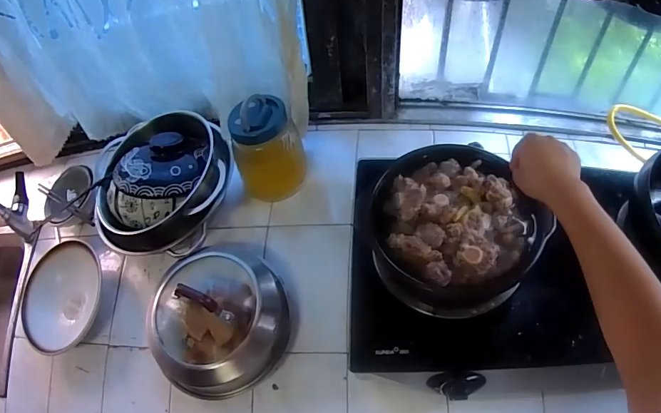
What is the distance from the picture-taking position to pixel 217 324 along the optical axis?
645 mm

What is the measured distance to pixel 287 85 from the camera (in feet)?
2.413

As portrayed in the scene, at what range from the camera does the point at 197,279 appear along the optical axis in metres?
0.699

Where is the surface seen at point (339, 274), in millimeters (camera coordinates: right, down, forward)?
(15, 112, 720)

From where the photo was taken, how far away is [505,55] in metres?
0.822

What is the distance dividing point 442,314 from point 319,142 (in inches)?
17.48

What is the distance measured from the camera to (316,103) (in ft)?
2.925

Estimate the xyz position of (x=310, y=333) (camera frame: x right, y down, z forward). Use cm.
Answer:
(-3.5, 19.3, 66.3)

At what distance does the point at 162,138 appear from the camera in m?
0.759

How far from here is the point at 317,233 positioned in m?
0.777

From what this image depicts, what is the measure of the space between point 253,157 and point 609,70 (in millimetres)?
740

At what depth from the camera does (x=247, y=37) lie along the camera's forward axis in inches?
26.29

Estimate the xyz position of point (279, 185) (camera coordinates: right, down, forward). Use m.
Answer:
(-0.093, -0.039, 0.796)

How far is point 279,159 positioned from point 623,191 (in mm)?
609

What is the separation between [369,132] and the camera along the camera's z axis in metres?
0.880
